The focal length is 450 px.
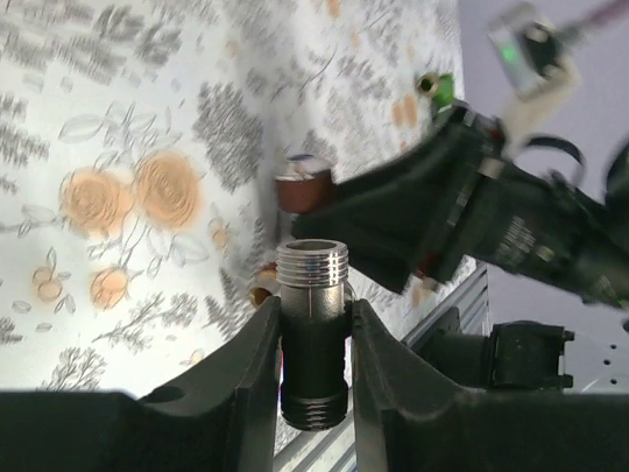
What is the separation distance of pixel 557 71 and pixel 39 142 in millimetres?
232

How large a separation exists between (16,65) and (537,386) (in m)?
0.471

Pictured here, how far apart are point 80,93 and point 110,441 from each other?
19.7 centimetres

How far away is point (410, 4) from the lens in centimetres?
52.7

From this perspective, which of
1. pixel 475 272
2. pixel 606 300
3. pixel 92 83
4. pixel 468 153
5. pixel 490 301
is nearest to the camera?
pixel 92 83

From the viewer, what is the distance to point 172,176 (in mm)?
235

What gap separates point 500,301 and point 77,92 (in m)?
0.780

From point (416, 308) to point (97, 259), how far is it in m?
0.386

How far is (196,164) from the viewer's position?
0.816ft

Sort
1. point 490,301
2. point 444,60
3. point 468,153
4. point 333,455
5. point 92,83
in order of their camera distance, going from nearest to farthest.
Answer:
1. point 92,83
2. point 468,153
3. point 333,455
4. point 444,60
5. point 490,301

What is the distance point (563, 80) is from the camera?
0.217m

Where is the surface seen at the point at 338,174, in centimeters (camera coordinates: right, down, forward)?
(2.0, -5.1, 37.5)

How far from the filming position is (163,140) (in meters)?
0.231

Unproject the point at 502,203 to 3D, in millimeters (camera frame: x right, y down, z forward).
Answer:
(101, -17, 241)

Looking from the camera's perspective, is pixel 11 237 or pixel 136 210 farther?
pixel 136 210

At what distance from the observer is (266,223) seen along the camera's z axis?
0.296 meters

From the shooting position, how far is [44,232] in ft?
0.596

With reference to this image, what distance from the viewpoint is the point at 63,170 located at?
0.189m

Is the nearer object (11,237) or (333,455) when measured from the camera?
(11,237)

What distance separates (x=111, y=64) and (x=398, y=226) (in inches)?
6.49

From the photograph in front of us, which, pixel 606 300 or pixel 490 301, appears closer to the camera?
pixel 606 300

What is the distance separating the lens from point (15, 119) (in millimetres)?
175

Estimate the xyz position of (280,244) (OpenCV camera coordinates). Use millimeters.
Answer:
(-23, 6, 308)
